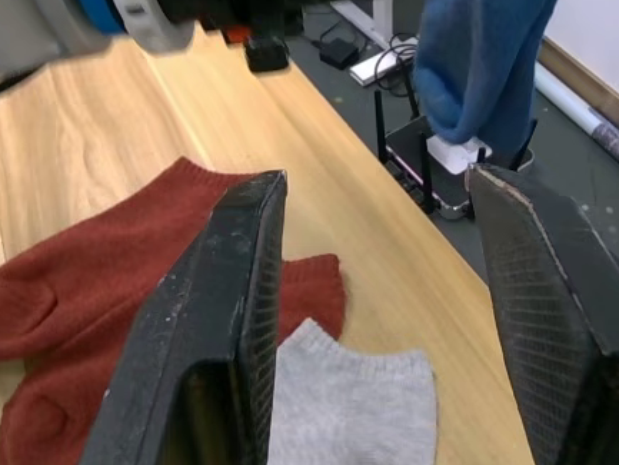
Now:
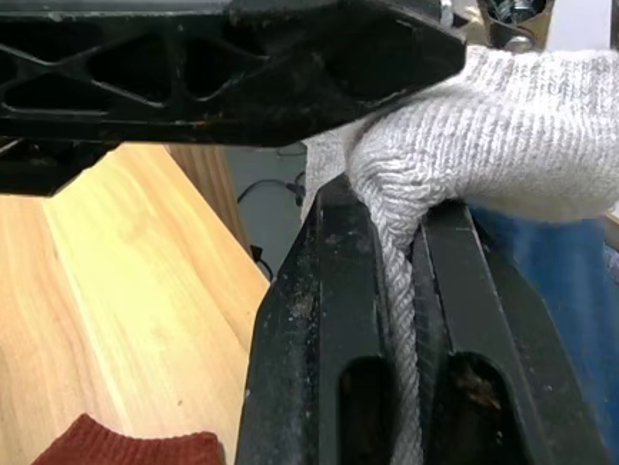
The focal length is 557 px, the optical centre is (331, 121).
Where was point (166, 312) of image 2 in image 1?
[233, 101]
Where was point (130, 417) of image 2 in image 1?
[212, 162]
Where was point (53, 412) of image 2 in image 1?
[157, 156]
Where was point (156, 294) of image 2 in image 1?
[225, 88]
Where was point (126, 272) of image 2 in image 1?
[200, 72]
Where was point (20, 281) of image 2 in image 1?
[117, 74]
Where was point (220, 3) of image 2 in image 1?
moved
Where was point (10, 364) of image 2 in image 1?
[121, 127]
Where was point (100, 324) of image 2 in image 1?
[184, 106]
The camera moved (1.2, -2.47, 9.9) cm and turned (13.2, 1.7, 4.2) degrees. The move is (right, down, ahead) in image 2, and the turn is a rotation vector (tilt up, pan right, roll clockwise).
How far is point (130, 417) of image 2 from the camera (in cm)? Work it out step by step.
In image 1: (212, 162)
Lens distortion: small
With the camera's turn undone = (212, 162) rotated by (-13.2, -1.7, -4.2) degrees = (197, 306)
Shift in y = 306 - 417 = -111 px
Pixels from centre = 306 - 121 = 185 px
Depth = (focal length * move down - pixels from centre * move ahead) / shift = (557 * (-2.47) - 185 * 9.9) / (-111) = (-1375.79 - 1831.5) / (-111) = -3207.29 / (-111) = 28.9 cm
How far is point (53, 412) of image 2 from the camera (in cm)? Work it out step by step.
In image 1: (157, 156)
Lens distortion: too large to triangulate
Depth by eye: about 28.6 cm
